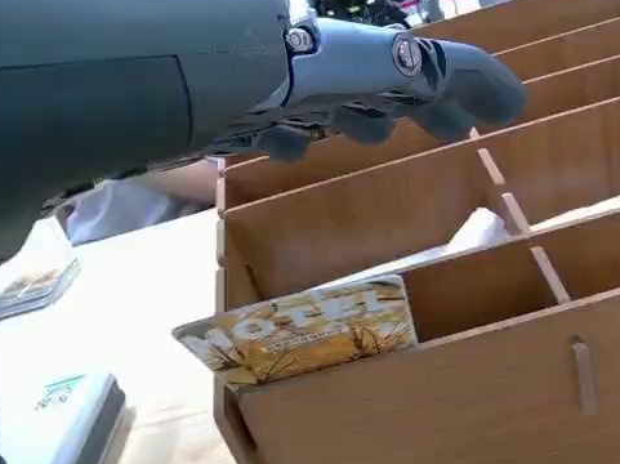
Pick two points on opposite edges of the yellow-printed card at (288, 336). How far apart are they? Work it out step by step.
Real span ≈ 4.9 cm
Edge pixels: (199, 358), (410, 306)
Span in the image = √((410 − 199)² + (358 − 306)²) = 217 px
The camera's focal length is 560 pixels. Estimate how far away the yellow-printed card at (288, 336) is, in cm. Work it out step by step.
Distance from the camera = focal length × real span / span in the image = 560 × 4.9 / 217 = 12.6 cm
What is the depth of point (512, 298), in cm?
15.3
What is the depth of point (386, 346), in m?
0.13
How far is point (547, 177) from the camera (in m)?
0.19
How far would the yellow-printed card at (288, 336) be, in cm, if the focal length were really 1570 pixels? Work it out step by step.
Distance from the camera = focal length × real span / span in the image = 1570 × 4.9 / 217 = 35.5 cm
